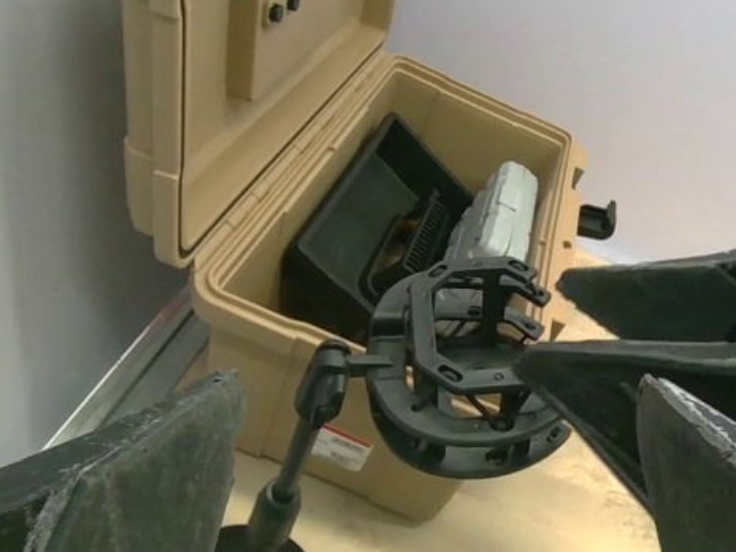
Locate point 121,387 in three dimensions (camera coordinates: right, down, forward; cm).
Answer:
(-20.1, 9.3, 60.5)

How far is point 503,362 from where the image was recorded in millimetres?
308

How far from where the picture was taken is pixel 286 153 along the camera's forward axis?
1.793 ft

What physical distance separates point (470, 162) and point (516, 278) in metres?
0.491

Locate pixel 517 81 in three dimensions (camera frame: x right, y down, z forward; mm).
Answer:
(189, -244, 836)

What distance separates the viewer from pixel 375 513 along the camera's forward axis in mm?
544

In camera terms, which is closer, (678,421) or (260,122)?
(678,421)

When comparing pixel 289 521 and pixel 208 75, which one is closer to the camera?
pixel 289 521

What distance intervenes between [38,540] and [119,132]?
45.0 centimetres

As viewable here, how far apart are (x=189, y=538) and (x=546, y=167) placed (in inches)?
27.29

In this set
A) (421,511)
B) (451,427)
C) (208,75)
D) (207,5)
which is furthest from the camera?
(421,511)

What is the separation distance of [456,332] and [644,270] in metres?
0.088

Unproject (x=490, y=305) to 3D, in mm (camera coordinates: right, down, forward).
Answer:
(57, 14, 311)

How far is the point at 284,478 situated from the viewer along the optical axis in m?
0.362

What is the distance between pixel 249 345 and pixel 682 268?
0.282m

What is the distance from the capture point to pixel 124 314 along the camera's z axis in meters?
0.606

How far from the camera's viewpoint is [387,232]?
71.1 centimetres

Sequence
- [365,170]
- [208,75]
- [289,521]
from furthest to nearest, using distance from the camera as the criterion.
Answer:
1. [365,170]
2. [208,75]
3. [289,521]

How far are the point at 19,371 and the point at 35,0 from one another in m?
0.247

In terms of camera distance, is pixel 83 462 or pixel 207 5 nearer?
pixel 83 462

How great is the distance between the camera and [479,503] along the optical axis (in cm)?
57.4

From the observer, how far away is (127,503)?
0.102 metres

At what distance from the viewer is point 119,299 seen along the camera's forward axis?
58.9 cm
